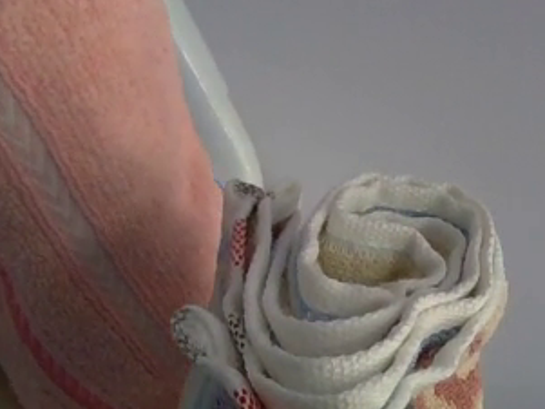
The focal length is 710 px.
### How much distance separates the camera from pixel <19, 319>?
19.5cm

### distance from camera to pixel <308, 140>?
45.2cm

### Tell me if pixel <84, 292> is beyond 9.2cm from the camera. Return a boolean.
true

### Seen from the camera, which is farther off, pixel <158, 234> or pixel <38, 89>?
pixel <158, 234>

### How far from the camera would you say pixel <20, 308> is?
19.3cm

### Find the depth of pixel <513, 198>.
44.1cm

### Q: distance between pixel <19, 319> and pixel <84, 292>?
2.1cm

